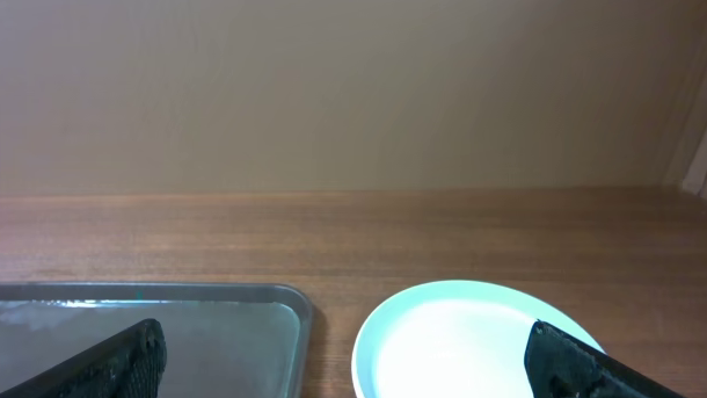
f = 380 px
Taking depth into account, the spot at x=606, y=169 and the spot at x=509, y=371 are 18.8 inches apart.
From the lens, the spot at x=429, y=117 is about 23.1 inches away.
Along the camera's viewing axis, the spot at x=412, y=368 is 12.1 inches out.
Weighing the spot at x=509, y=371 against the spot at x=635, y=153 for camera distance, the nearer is the spot at x=509, y=371.
